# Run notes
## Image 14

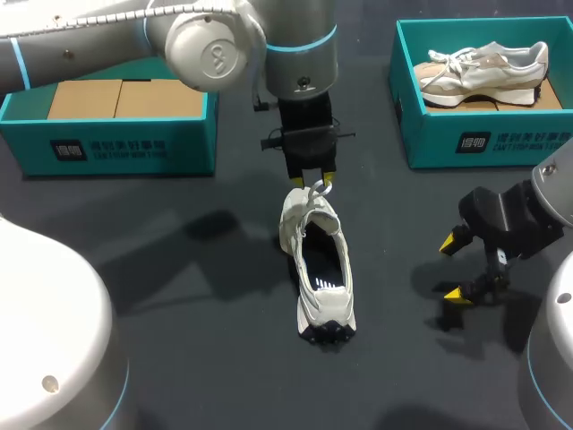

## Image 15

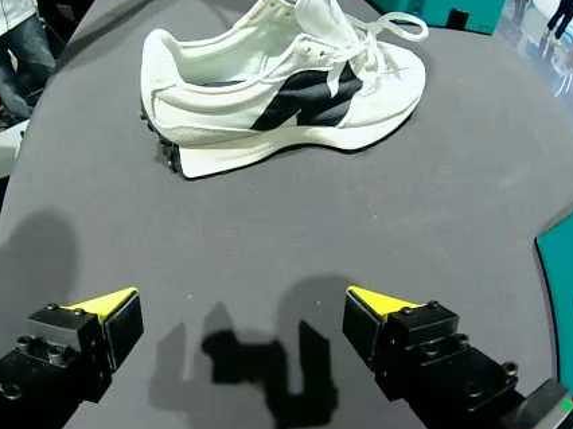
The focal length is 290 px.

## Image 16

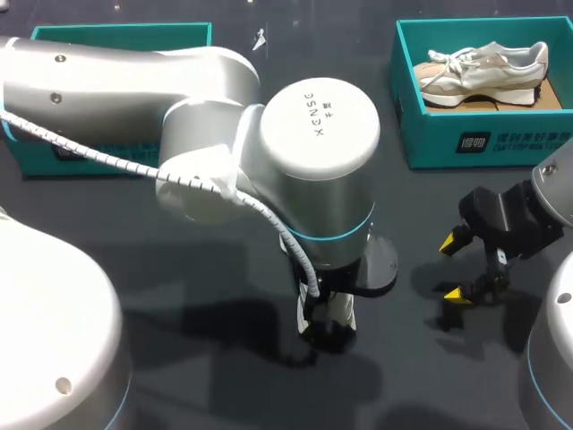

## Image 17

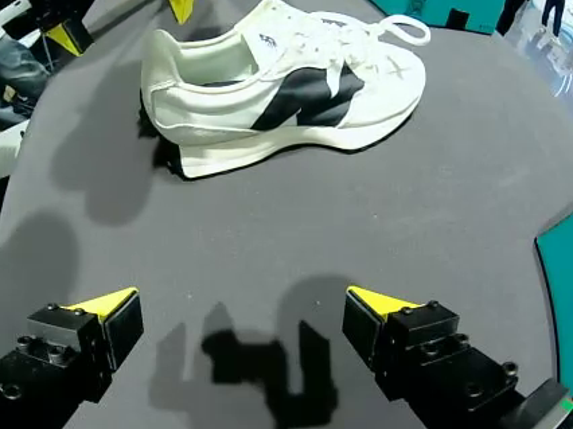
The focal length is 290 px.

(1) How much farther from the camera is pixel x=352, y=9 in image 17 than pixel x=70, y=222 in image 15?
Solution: 18 centimetres
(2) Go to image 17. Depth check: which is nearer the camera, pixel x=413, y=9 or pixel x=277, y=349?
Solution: Pixel x=277, y=349
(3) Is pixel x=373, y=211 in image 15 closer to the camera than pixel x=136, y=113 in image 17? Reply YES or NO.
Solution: YES
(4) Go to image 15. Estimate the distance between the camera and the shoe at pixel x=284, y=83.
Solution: 19 centimetres
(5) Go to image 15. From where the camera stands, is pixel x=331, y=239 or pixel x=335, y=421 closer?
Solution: Pixel x=335, y=421
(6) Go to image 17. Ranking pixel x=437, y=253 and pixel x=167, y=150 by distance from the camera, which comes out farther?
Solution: Pixel x=167, y=150
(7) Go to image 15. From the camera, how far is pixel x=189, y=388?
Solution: 18 centimetres
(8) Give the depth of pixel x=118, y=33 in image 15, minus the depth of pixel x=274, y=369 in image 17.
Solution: 18 centimetres
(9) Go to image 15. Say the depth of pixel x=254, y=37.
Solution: 21 centimetres
